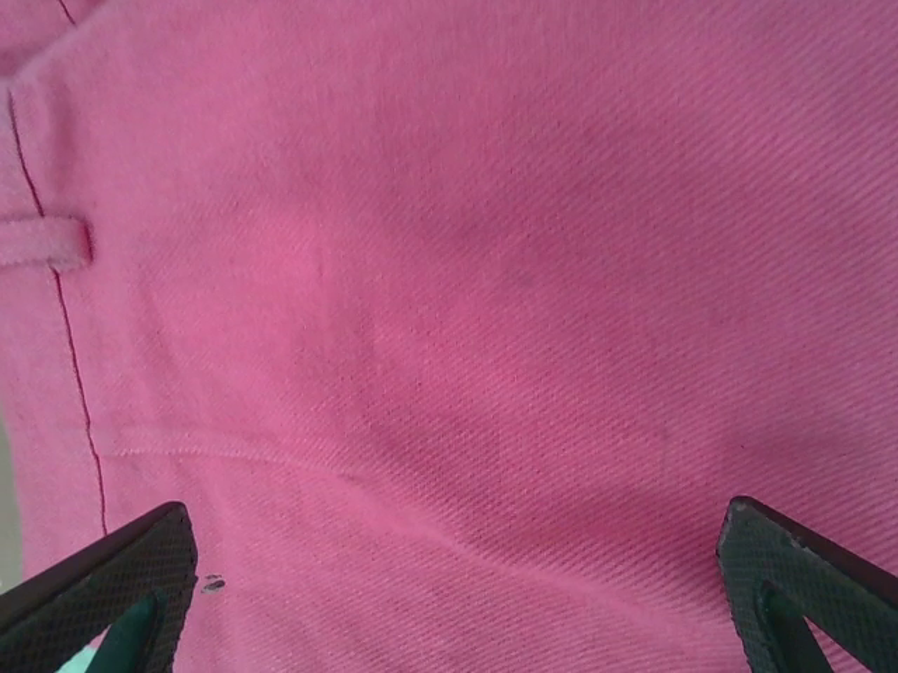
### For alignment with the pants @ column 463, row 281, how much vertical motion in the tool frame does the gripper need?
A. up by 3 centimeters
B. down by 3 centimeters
A

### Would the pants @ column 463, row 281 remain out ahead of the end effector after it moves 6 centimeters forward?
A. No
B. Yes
A

